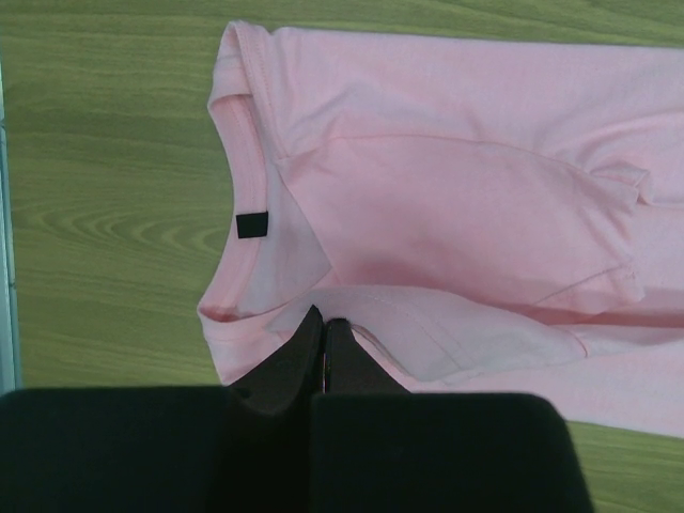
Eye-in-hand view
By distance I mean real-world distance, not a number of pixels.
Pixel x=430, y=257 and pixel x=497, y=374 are 94 mm apart.
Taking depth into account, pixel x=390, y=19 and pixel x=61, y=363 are 340 mm apart.
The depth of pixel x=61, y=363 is 320 mm.
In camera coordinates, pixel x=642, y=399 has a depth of 283 mm.
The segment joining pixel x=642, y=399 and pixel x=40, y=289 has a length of 436 mm.
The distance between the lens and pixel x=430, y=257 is 273 mm.
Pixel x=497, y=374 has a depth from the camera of 284 mm.
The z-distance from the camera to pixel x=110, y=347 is 313 mm.
